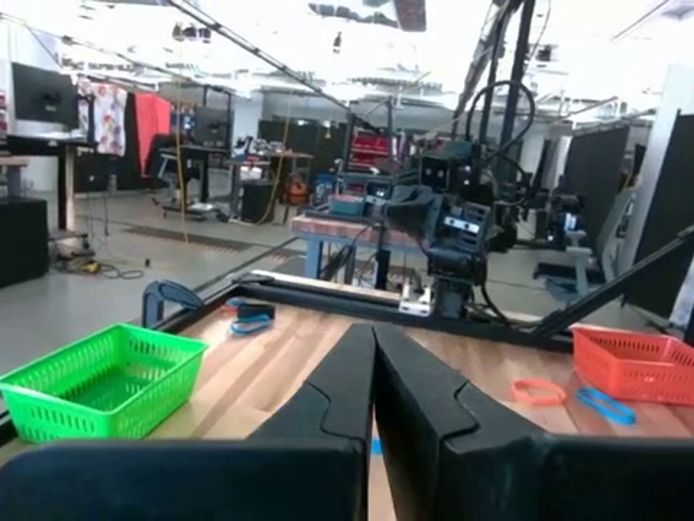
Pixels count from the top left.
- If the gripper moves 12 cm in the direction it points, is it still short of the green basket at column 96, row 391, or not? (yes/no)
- yes
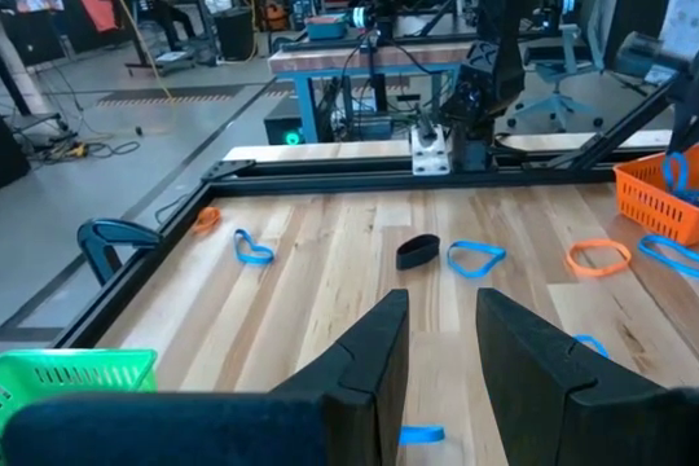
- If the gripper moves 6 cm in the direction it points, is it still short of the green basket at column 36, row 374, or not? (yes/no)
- yes
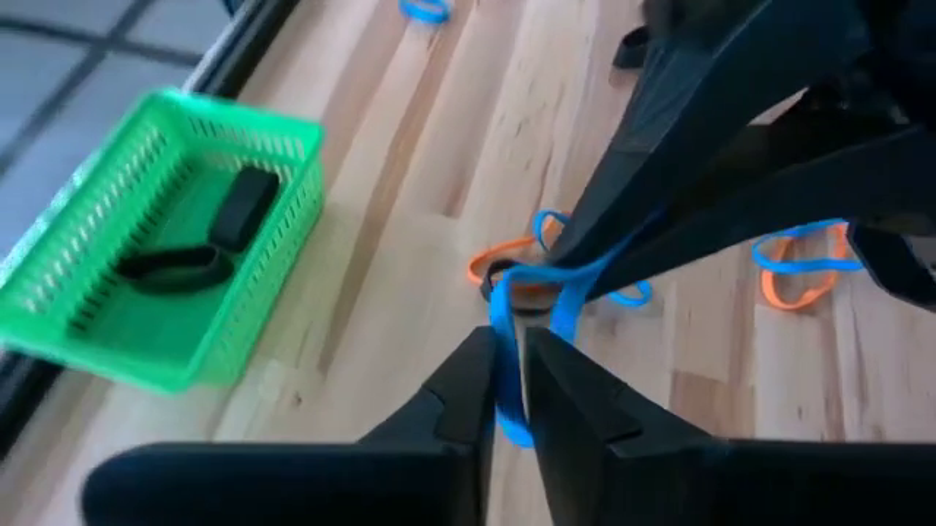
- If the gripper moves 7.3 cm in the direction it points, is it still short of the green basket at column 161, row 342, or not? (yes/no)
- yes
